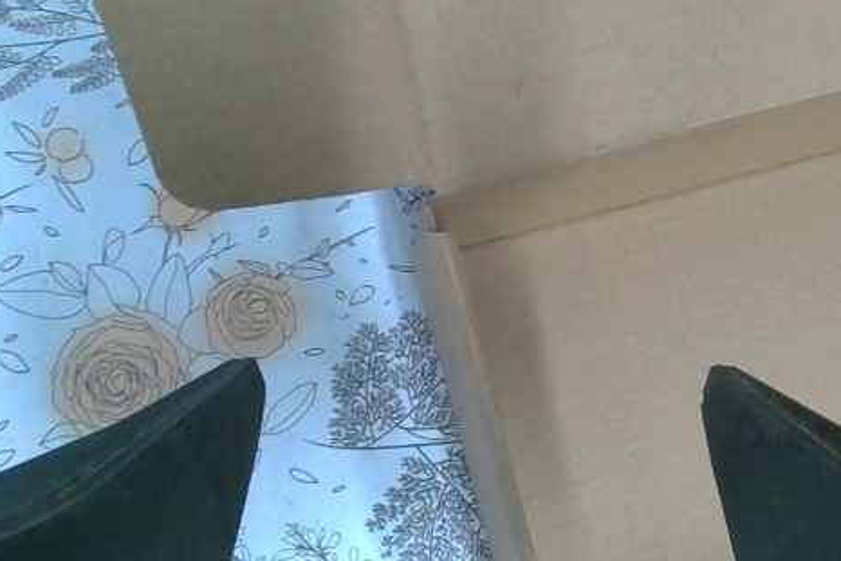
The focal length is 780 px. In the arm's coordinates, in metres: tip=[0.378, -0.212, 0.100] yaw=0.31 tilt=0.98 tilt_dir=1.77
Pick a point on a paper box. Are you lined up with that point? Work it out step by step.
Paper box: pixel (720, 58)
Going straight down, the gripper lands at: (466, 376)
Gap right in the picture ~ 0.060 m
Gap up in the picture ~ 0.077 m
Picture right, in the arm's axes = (cos(yaw), sin(yaw)) = (cos(0.31), sin(0.31)) = (0.952, 0.305)
Picture up, in the arm's axes = (-sin(yaw), cos(yaw)) = (-0.305, 0.952)
Move = gap right * picture right + gap up * picture up = 0.060 * (0.952, 0.305) + 0.077 * (-0.305, 0.952) = (0.034, 0.092) m
Target = tip + move = (0.378, -0.212) + (0.034, 0.092) = (0.412, -0.120) m
Length of the move = sqrt(0.034**2 + 0.092**2) = 0.098 m
Lined up (within 0.02 m)? 0.098 >= 0.02, so no
